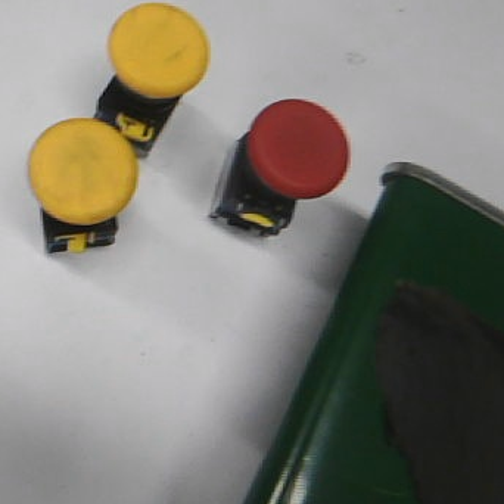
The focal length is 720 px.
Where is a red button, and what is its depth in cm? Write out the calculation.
Location: (299, 152)
Endpoints: (248, 148), (348, 148)
Size in pixels = 348 − 248 = 100 px
Real size ≈ 3.7 cm
Distance from the camera = focal length × real size ÷ size in pixels = 720 × 3.7 ÷ 100 = 26.6 cm
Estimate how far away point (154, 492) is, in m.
0.288
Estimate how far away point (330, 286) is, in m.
0.325
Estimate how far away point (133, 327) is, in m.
0.307
